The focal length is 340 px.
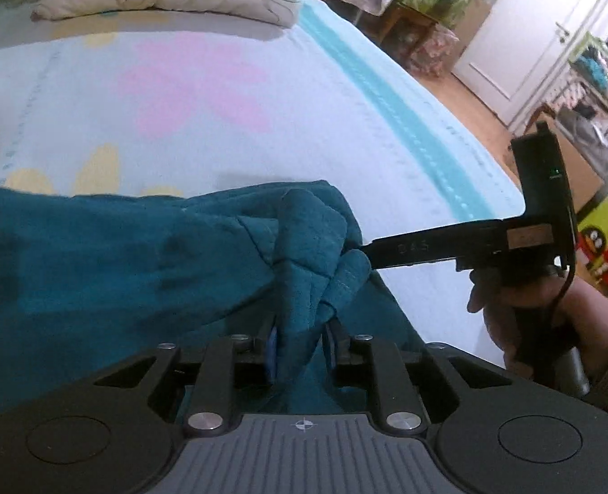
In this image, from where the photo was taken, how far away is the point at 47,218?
0.604ft

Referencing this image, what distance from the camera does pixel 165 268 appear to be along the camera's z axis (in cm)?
21.0

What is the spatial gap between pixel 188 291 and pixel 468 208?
15.86 inches

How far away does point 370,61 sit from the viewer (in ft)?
2.203

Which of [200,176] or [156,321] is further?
[200,176]

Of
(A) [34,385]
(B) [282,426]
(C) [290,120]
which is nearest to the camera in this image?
(B) [282,426]

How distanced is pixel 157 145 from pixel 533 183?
33.7 cm

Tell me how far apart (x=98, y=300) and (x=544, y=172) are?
0.308 m

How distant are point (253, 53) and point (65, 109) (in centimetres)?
33.0

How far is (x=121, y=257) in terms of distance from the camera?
0.662 ft

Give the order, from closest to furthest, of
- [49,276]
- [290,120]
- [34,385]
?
1. [34,385]
2. [49,276]
3. [290,120]

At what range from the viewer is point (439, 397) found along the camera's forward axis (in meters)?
0.075

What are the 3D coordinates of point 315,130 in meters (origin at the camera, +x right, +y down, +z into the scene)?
(0.015, -0.151, 0.418)

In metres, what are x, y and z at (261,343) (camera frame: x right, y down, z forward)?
(-0.013, 0.031, 0.103)

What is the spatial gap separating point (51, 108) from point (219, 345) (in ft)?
1.255

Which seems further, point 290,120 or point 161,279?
point 290,120

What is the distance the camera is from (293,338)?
0.484ft

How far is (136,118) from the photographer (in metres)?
0.322

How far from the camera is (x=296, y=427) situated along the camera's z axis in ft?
0.197

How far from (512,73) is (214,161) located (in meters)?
2.521

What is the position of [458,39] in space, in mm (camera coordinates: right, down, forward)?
(1021, -1368, 1750)

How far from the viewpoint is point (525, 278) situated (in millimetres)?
203

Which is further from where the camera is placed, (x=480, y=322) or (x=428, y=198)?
(x=428, y=198)
